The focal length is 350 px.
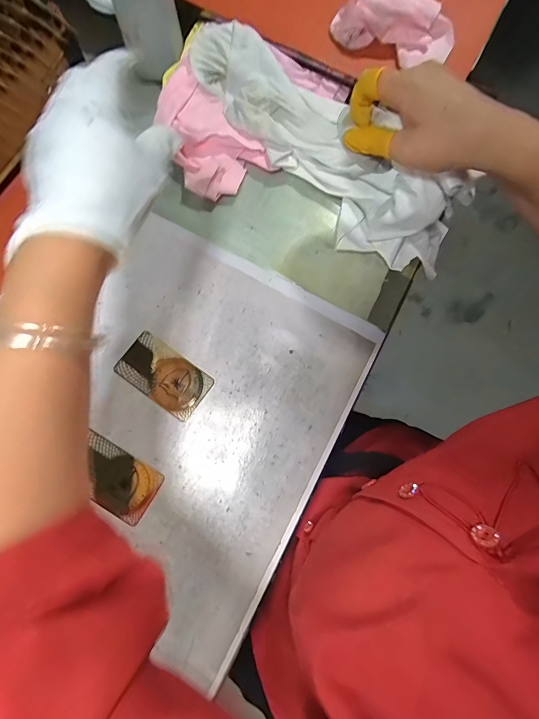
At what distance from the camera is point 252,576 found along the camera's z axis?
300mm

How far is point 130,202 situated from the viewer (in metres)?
0.203

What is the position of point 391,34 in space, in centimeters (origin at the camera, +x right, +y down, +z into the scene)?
(13.1, -35.1, 37.9)

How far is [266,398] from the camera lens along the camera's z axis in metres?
0.330

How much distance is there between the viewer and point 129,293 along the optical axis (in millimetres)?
351

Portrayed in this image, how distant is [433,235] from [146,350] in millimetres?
317

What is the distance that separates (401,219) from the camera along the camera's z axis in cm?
31.6

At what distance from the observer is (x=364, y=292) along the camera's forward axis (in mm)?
364

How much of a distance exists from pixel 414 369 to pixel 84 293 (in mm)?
1168

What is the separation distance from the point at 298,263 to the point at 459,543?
0.935ft

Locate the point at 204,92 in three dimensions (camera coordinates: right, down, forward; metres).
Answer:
(-0.071, -0.291, 0.383)

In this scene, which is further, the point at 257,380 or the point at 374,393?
the point at 374,393

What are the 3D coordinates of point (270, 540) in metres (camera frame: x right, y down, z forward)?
(0.001, 0.157, 0.304)

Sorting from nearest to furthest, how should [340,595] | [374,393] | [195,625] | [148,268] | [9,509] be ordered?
[9,509] < [340,595] < [195,625] < [148,268] < [374,393]

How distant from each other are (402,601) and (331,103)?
0.446 m

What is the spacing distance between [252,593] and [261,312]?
0.821 ft

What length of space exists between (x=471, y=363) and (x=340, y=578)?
3.811 ft

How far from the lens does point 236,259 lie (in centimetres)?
35.9

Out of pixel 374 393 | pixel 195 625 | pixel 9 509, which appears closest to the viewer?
pixel 9 509

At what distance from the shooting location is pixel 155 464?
0.315m

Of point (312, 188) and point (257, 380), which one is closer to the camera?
point (257, 380)

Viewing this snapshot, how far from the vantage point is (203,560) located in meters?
0.299

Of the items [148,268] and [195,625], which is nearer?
[195,625]
